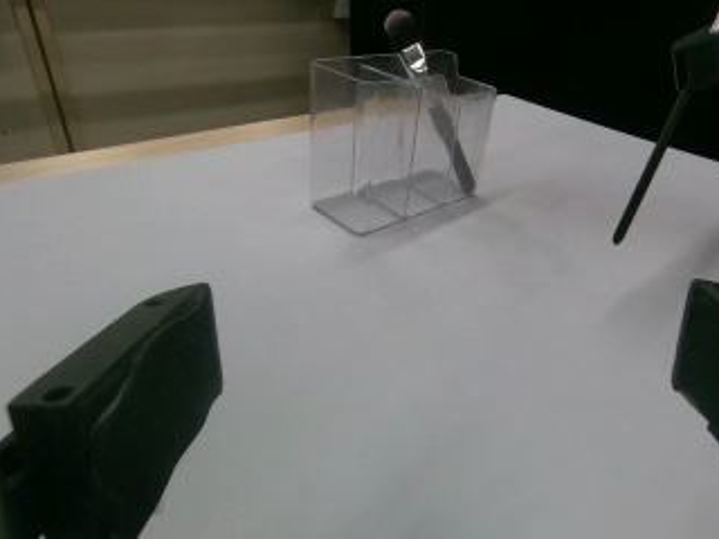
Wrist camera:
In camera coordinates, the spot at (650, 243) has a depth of 13.6 in.
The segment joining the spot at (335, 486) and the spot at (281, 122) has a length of 18.7 in.
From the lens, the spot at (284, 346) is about 9.3 in away.
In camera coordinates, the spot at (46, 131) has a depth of 51.0 in.
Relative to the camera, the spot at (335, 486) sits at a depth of 7.0 in.
